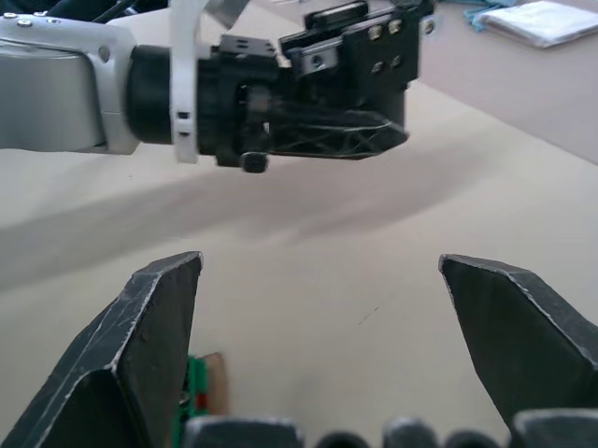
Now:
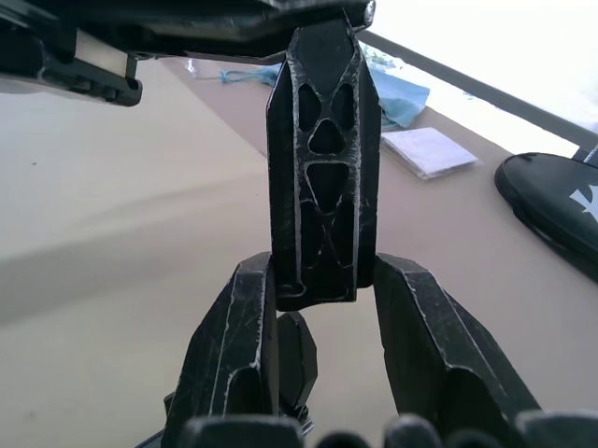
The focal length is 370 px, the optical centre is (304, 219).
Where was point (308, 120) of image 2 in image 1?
moved
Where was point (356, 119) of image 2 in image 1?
moved
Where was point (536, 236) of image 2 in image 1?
out of view
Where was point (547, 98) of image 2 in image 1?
out of view
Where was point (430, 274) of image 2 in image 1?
on the gripper
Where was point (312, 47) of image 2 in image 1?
moved
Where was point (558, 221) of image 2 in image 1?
out of view
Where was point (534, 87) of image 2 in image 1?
out of view
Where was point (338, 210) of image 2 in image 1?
moved
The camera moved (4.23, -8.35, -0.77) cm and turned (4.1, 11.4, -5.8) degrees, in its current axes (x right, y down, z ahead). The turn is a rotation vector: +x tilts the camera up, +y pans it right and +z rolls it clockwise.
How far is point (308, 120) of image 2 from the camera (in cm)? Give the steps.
Same point in image 1: it moved, so can't triangulate
Depth ≈ 8.4 cm
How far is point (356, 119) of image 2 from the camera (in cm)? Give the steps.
Same point in image 1: it moved, so can't triangulate
Depth ≈ 8.4 cm
